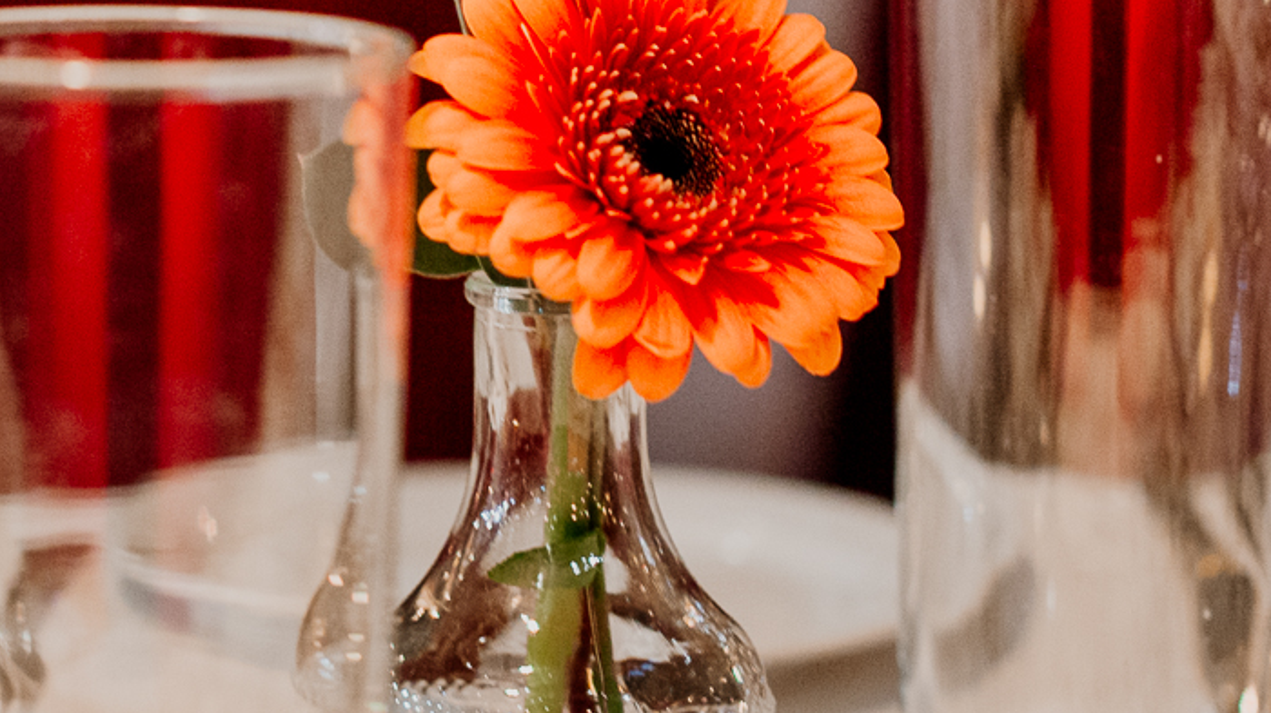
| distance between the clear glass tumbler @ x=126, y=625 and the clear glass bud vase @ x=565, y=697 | 0.117 m |
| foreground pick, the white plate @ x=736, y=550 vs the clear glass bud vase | the clear glass bud vase |
